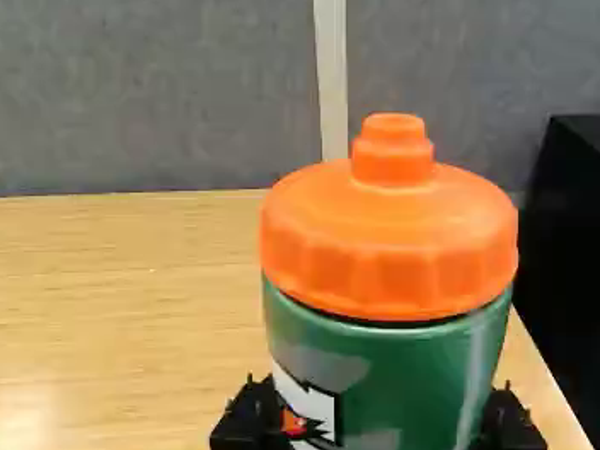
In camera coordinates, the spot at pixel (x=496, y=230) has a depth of 8.9 cm.
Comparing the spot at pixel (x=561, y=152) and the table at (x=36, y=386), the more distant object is the spot at pixel (x=561, y=152).
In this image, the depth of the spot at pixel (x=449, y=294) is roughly 8.4 cm.
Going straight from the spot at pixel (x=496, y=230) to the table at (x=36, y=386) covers 43.3 cm.
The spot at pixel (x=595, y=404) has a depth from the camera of 47.0 cm.
